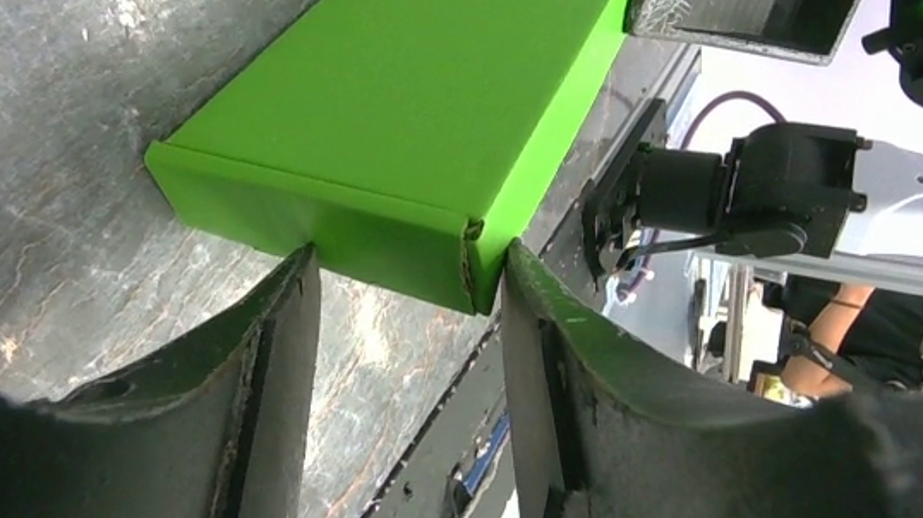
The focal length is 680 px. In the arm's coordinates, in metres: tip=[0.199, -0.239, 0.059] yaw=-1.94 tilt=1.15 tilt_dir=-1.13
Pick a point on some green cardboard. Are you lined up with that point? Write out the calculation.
Green cardboard: at (397, 136)
Going straight down, the gripper lands at: (227, 229)
Gap right in the picture ~ -0.003 m
Gap up in the picture ~ 0.028 m
Picture right, in the arm's axes = (cos(yaw), sin(yaw)) = (cos(-1.94), sin(-1.94)) = (-0.361, -0.933)
Picture up, in the arm's axes = (-sin(yaw), cos(yaw)) = (0.933, -0.361)
Move = gap right * picture right + gap up * picture up = -0.003 * (-0.361, -0.933) + 0.028 * (0.933, -0.361) = (0.027, -0.007) m
Target = tip + move = (0.199, -0.239) + (0.027, -0.007) = (0.226, -0.246) m
Distance to move = sqrt(0.027**2 + (-0.007)**2) = 0.028 m
Lined up (within 0.02 m)? 0.028 >= 0.02, so no
